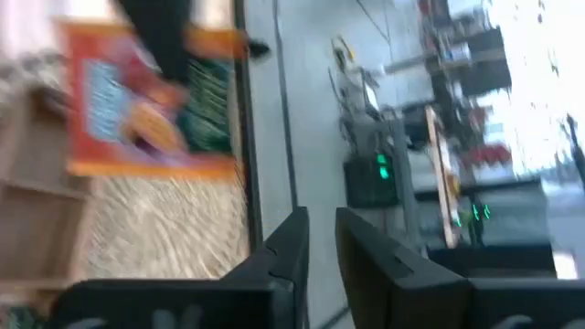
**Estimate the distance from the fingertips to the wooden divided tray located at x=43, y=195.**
301 millimeters

